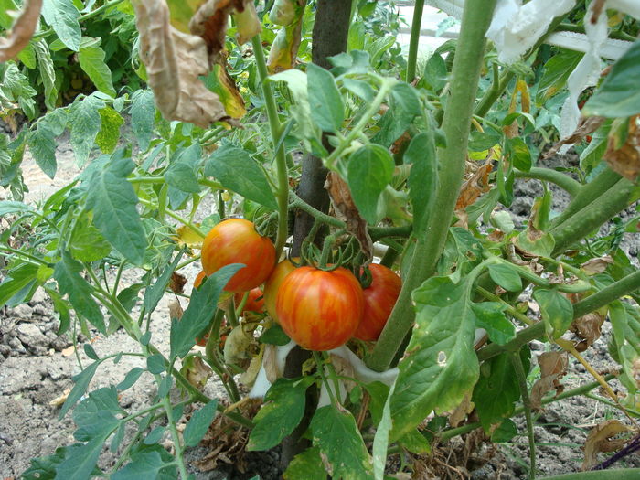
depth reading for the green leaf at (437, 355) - 629 mm
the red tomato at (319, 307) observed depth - 698 mm
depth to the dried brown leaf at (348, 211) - 647 mm
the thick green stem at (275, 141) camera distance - 685 mm
